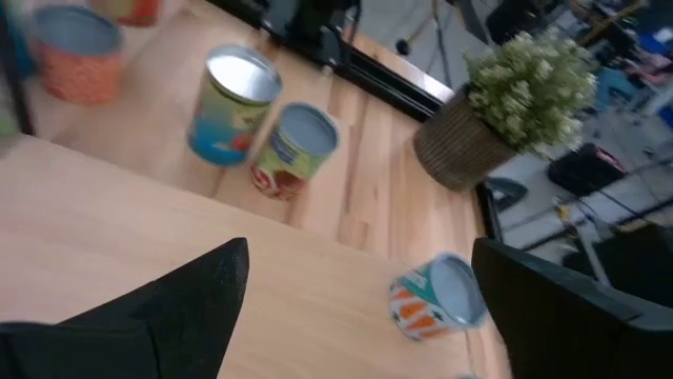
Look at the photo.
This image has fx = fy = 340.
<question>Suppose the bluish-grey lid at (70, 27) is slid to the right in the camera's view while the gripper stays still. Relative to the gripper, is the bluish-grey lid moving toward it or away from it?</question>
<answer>toward it</answer>
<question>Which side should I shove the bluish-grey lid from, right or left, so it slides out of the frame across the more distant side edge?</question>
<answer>left</answer>
